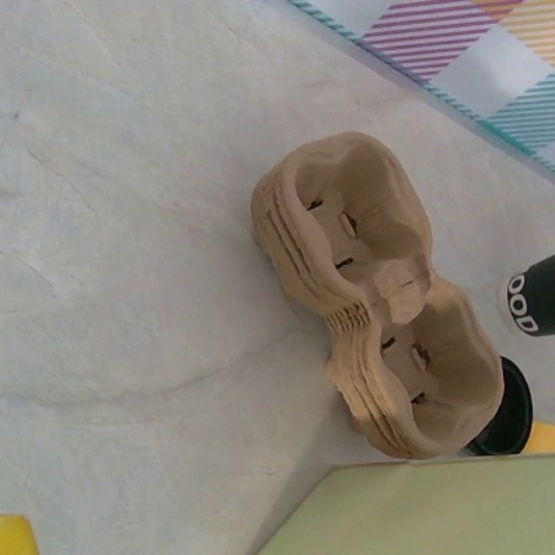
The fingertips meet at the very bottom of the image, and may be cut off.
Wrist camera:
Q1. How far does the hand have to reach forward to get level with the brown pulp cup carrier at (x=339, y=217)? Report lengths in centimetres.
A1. 31.9 centimetres

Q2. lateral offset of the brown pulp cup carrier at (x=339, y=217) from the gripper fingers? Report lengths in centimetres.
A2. right 2.2 centimetres

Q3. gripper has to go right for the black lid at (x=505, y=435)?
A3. yes

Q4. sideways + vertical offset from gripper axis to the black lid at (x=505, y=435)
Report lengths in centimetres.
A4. right 16.8 centimetres / down 20.8 centimetres

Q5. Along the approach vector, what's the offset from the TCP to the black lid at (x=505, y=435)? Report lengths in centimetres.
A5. 31.8 centimetres

